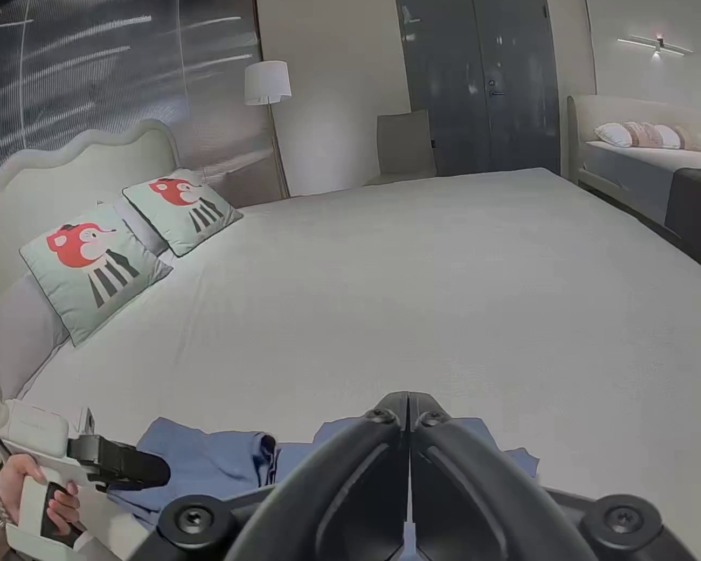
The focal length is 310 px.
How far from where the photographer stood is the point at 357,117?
2.637 meters

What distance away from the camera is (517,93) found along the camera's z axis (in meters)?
2.195

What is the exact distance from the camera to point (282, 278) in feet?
2.278

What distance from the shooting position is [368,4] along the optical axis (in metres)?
2.087

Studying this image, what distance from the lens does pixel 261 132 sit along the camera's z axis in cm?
261.5

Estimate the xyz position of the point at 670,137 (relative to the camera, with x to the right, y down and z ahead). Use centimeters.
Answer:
(274.6, -127.1, 142.9)

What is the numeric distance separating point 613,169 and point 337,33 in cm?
273.4

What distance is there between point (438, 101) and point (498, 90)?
58.8 cm

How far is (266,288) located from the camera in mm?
671

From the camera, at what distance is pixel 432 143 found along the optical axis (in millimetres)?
1853

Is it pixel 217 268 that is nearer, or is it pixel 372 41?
pixel 217 268

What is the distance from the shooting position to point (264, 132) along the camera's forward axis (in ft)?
8.715

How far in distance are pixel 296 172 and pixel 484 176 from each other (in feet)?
7.395

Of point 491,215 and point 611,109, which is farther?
point 611,109

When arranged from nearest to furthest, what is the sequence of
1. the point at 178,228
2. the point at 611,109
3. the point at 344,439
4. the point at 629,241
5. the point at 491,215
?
the point at 344,439 → the point at 629,241 → the point at 491,215 → the point at 178,228 → the point at 611,109

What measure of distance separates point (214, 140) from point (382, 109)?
1.522 meters

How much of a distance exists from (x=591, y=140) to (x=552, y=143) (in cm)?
42.8

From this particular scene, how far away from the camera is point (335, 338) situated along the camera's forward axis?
0.465 metres

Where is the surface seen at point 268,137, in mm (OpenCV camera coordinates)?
(-843, -1339, 2709)

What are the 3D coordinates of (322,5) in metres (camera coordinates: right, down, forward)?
(-0.435, -2.594, 2.169)

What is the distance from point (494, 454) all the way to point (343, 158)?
3.047 m

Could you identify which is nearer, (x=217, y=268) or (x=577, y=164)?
(x=217, y=268)

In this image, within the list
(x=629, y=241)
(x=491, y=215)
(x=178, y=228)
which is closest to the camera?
(x=629, y=241)
